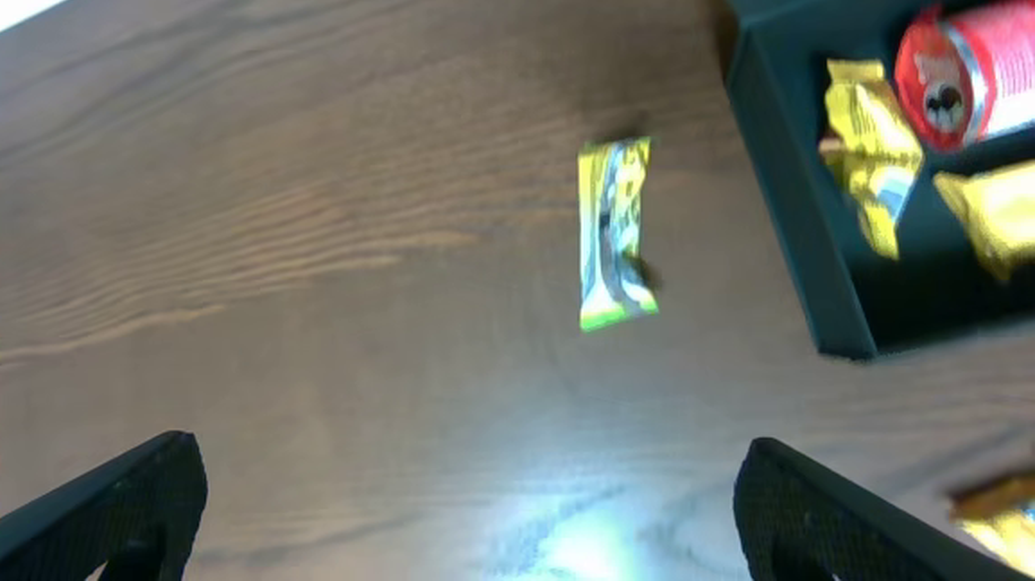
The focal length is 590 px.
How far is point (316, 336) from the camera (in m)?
0.448
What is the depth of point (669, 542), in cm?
35.8
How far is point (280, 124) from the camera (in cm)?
48.2
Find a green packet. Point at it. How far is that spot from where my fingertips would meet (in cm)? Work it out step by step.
Where the fingertips would meet: pixel (459, 464), depth ≈ 9.5 cm
Green packet: pixel (617, 300), depth ≈ 35.6 cm
Ahead = object depth - fingertip depth = 35.6 - 9.5 = 26.1 cm
Right of the fingertips ≈ 9.4 cm
Down from the fingertips ≈ -0.8 cm
Total distance = √(ahead² + right² + down²) = √(26.1² + 9.4² + (-0.8)²) = 27.8 cm
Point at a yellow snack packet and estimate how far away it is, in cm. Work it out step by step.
Pixel: (989, 198)
Edges: (984, 174), (997, 277)
Size in pixels = √((997 - 984)² + (277 - 174)²) = 104 px
Real size ≈ 5.7 cm
Depth = focal length · real size / size in pixels = 590 · 5.7 / 104 = 32.3 cm
